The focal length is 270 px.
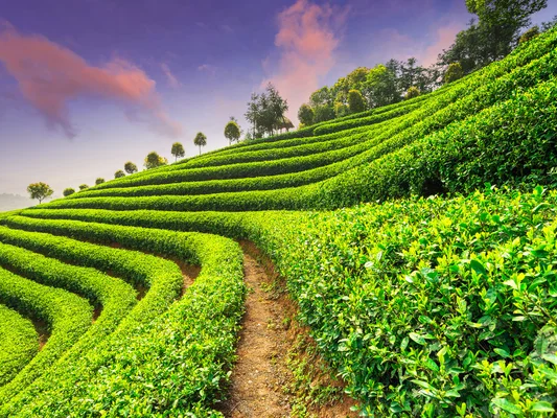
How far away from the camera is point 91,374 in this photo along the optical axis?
645 centimetres

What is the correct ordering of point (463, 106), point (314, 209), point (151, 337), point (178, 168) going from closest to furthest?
point (151, 337)
point (463, 106)
point (314, 209)
point (178, 168)

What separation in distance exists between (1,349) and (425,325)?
1927 centimetres

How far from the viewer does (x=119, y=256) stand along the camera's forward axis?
1739 cm

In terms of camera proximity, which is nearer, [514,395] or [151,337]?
[514,395]

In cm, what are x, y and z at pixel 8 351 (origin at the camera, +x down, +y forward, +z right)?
(672, 1315, -1268)

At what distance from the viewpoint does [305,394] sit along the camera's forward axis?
482cm

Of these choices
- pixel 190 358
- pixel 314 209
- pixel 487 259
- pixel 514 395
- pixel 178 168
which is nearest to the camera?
pixel 514 395

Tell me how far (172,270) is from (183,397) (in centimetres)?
1054

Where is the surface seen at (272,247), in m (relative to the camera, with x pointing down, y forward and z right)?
(1.50, 10.66, -0.23)

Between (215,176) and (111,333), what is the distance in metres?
21.2

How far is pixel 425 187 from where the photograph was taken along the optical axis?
337 inches

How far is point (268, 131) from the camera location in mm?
59625

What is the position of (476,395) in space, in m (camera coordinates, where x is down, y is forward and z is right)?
(1.46, 2.07, 1.54)

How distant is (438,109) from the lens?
47.9 ft

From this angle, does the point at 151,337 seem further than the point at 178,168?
No

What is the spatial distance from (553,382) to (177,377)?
4.78m

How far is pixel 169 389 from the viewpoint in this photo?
436 centimetres

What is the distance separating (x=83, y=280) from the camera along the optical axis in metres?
16.4

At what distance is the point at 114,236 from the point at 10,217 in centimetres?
2503

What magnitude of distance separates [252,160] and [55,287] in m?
20.5

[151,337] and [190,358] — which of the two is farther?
[151,337]

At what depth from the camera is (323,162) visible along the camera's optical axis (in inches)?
983
